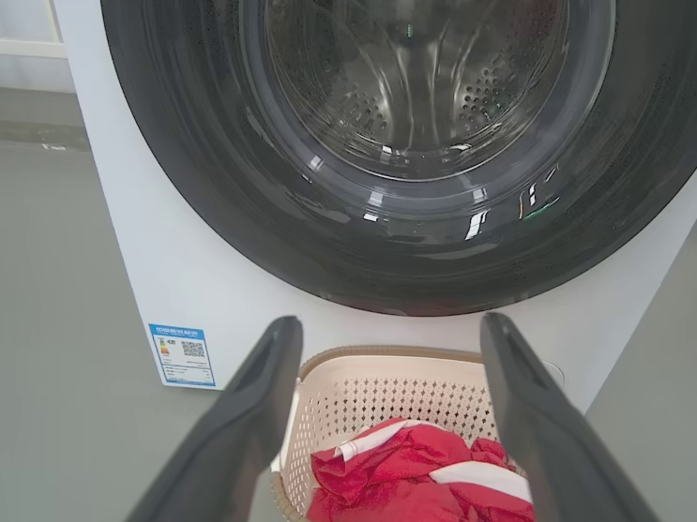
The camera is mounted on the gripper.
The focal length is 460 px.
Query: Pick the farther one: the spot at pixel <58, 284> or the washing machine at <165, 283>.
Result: The spot at pixel <58, 284>.
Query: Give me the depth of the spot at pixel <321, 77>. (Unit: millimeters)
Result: About 400 mm.
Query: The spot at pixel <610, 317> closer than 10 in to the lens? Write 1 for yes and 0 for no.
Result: 0
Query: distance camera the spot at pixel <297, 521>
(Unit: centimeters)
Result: About 37.1 cm.
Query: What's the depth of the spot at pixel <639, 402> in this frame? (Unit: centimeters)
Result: About 61.7 cm.
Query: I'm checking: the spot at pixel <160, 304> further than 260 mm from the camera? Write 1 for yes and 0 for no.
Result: 1
